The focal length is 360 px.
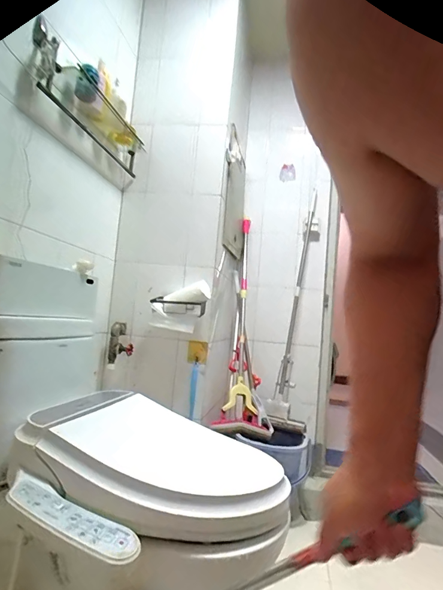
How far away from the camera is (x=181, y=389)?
4.734ft

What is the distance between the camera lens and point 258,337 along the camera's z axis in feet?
6.74

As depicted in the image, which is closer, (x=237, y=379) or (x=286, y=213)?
(x=237, y=379)

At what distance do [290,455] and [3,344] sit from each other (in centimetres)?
122.3

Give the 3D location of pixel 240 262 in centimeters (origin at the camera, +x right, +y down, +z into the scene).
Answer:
(11.0, -18.1, 203.1)

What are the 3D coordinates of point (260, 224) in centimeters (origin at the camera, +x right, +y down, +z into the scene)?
(22.7, -41.7, 211.2)

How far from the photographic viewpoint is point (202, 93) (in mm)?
1590

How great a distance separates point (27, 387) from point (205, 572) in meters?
0.51

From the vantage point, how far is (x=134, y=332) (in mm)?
1516

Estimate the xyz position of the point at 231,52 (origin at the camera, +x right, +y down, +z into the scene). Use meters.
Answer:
(0.044, -1.092, 1.617)

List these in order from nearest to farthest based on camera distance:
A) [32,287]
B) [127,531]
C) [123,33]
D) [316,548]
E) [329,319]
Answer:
[316,548] → [127,531] → [32,287] → [123,33] → [329,319]

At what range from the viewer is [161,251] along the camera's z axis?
5.517 ft

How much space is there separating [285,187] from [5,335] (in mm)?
1851

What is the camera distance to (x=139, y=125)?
1.54 m

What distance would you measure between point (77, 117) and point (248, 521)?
1.30 meters

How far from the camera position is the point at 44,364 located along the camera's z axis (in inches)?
31.47

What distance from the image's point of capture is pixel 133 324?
5.003 ft

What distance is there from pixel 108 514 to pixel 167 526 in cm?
9.6

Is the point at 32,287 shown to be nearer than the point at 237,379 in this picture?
Yes

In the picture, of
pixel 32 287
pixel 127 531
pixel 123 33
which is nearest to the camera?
pixel 127 531

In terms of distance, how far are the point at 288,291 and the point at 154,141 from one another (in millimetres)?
1121

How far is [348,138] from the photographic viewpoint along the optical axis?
0.879 feet

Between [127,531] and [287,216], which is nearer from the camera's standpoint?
[127,531]
